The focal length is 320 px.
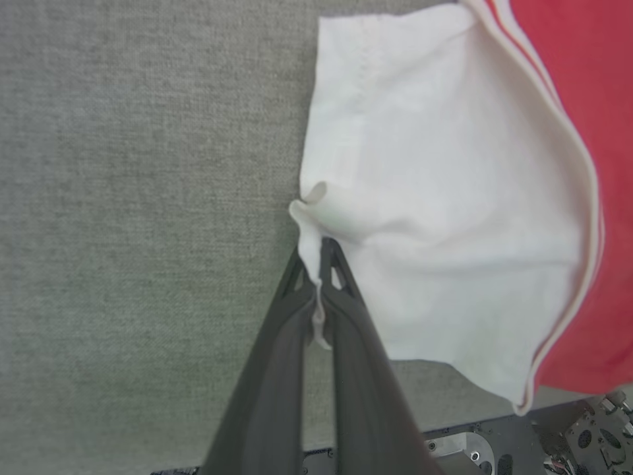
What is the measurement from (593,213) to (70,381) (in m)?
0.192

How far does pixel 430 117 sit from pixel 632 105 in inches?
3.50

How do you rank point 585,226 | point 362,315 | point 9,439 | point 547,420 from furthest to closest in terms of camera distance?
point 547,420 → point 585,226 → point 9,439 → point 362,315

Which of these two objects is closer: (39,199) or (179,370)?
(39,199)

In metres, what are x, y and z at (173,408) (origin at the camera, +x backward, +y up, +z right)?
(-0.109, -0.059, -0.049)

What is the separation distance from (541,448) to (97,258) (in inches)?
21.69

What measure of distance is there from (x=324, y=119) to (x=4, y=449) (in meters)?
0.150

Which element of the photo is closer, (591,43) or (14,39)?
(14,39)

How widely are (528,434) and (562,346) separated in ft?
1.249

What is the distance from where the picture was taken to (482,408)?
147mm

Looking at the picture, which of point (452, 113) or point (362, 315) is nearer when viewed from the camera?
point (362, 315)

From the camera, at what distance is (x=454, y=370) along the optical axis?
0.451ft

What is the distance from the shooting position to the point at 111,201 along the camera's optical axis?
0.294ft

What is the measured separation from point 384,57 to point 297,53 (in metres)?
0.026

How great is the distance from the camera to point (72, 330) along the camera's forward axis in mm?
94

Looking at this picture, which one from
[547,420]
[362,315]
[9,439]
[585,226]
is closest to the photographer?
[362,315]

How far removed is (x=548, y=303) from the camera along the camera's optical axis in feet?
0.419

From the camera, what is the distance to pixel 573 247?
0.123 m

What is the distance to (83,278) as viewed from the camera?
0.301 ft

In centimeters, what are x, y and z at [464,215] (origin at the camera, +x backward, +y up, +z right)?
(-11.3, 0.8, 5.1)

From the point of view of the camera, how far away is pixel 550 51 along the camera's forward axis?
109 mm

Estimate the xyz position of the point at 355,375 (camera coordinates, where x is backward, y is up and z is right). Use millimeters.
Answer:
(-64, -27, 8)

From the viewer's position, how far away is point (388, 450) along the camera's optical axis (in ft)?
0.173
